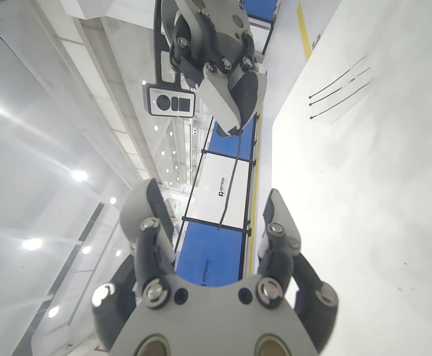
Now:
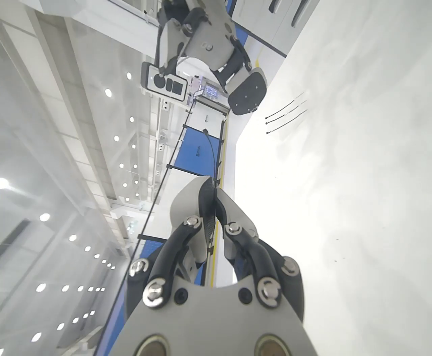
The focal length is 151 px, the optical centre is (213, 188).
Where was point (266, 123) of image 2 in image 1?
[310, 104]
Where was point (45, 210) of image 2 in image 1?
[112, 195]
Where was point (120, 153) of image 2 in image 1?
[161, 141]
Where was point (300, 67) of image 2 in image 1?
[356, 26]
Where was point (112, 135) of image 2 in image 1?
[152, 125]
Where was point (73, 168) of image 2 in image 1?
[126, 159]
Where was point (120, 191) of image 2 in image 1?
[164, 176]
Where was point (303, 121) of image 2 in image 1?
[361, 101]
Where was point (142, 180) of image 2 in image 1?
[181, 165]
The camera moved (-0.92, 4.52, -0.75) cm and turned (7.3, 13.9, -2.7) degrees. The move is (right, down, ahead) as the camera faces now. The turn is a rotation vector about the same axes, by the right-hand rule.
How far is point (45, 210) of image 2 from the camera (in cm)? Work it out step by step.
Match in image 1: (112, 195)
Lens distortion: small
With the camera's turn undone = (112, 195) rotated by (-7.3, -13.9, 2.7) degrees = (44, 212)
Parallax in y = 212 - 210 = 2 px, too small to triangulate
Depth ~ 374.0 cm
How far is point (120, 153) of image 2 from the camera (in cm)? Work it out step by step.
Match in image 1: (161, 141)
Lens distortion: small
With the camera's turn undone = (161, 141) rotated by (-7.3, -13.9, 2.7) degrees = (120, 154)
Parallax in y = 154 - 153 = 1 px, too small to triangulate
Depth ~ 523.0 cm
